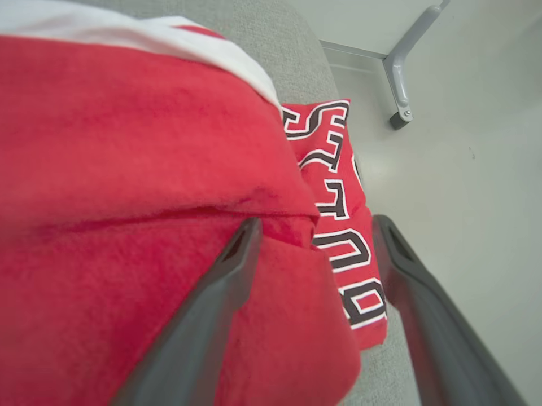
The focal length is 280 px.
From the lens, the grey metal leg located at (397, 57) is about 75.3 cm away.
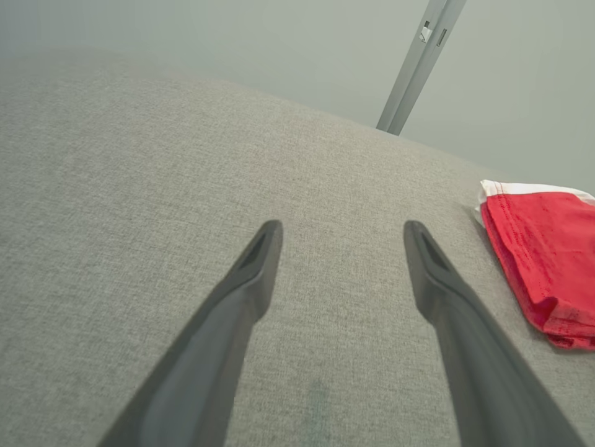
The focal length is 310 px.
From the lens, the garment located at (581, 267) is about 21.3 cm away.
